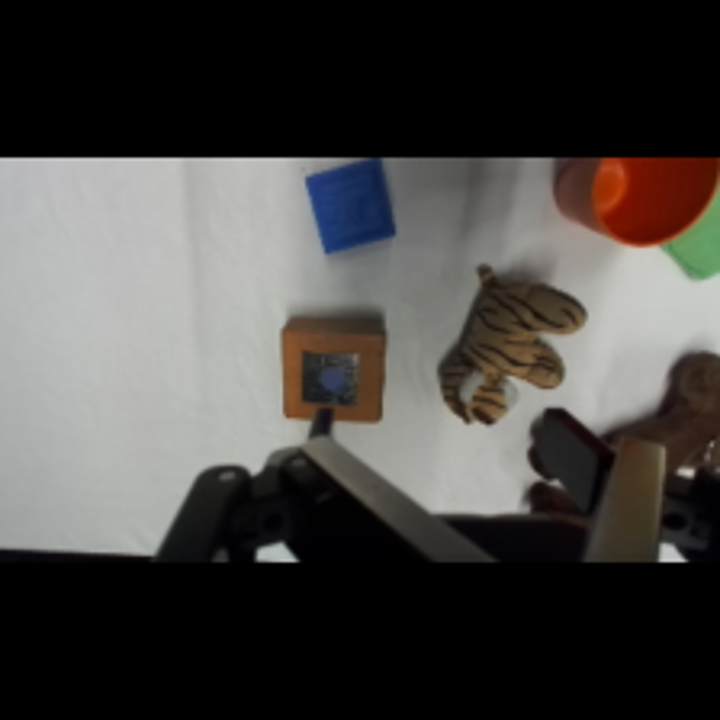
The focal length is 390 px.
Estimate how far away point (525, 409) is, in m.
0.385
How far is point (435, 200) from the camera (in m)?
0.320
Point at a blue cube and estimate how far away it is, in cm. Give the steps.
Pixel: (351, 204)
Edge pixels: (315, 215), (387, 197)
Span in the image = √((387 − 315)² + (215 − 197)²) = 74 px
True span ≈ 5.2 cm
Distance = focal length × true span ÷ span in the image = 390 × 5.2 ÷ 74 = 27.4 cm
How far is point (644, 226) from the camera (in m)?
0.280
